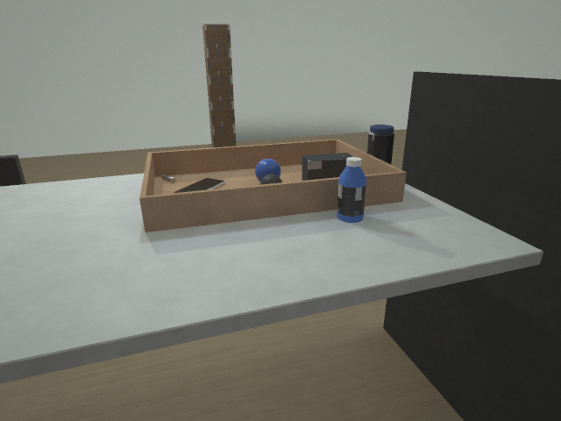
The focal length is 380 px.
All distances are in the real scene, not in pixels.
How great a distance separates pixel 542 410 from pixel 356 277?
832 millimetres

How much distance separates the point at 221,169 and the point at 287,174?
0.211m

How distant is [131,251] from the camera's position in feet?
2.297

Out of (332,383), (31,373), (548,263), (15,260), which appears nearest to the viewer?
(31,373)

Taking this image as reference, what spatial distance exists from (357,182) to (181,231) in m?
0.375

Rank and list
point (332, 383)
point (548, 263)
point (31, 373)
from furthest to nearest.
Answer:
1. point (332, 383)
2. point (548, 263)
3. point (31, 373)

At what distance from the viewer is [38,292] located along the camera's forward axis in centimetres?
58.0

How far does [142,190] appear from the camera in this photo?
0.787 metres

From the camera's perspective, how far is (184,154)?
1.122 meters

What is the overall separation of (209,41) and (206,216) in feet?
6.657

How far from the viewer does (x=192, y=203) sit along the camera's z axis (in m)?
0.779

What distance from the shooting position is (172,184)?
1.052m

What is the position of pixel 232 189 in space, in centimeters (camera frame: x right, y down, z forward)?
(-10.0, -4.5, 79.3)

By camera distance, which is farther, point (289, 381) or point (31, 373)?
point (289, 381)

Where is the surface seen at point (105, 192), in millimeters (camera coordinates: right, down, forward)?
(-466, -48, 1004)

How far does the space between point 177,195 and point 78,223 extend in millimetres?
245

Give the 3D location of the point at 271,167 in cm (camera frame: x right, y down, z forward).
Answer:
(-2.4, -11.5, 100.4)

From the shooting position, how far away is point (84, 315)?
1.732 feet

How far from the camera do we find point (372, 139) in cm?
104.6

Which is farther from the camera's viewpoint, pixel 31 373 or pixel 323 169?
pixel 323 169

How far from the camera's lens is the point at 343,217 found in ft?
2.667

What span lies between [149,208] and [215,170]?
42.8 cm
